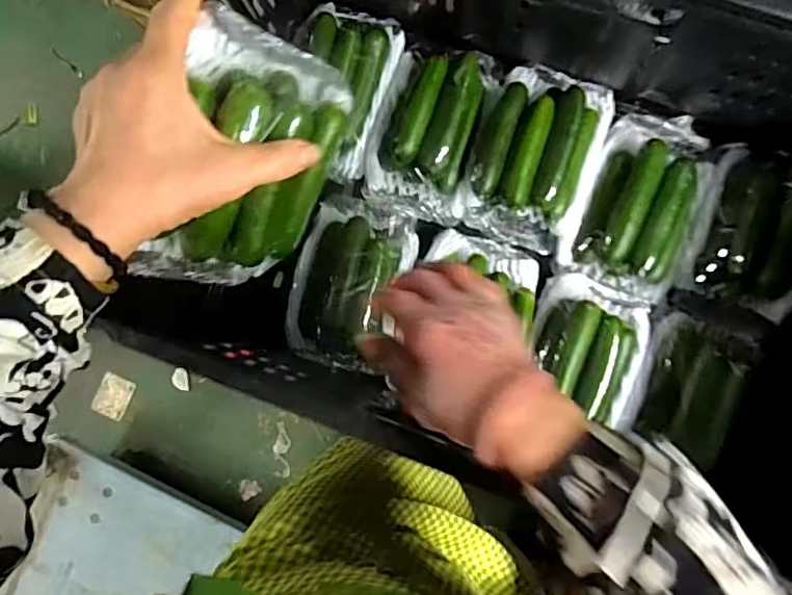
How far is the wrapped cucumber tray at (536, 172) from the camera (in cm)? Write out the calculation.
Endpoints: (563, 73), (498, 240)
Real size: about 18.0 cm
Size in pixels = sqrt((563 - 498)^2 + (240 - 73)^2) = 179 px
Focal length: about 580 px
Depth = focal length * real size / size in pixels = 580 * 18.0 / 179 = 58.3 cm
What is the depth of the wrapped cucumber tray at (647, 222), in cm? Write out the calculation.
Endpoints: (685, 116), (601, 295)
Real size: about 19.3 cm
Size in pixels = sqrt((685 - 601)^2 + (295 - 116)^2) = 198 px
Depth = focal length * real size / size in pixels = 580 * 19.3 / 198 = 56.5 cm
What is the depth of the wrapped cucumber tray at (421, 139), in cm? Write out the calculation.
Endpoints: (464, 52), (417, 218)
Real size: about 17.8 cm
Size in pixels = sqrt((464 - 417)^2 + (218 - 52)^2) = 173 px
Depth = focal length * real size / size in pixels = 580 * 17.8 / 173 = 59.7 cm
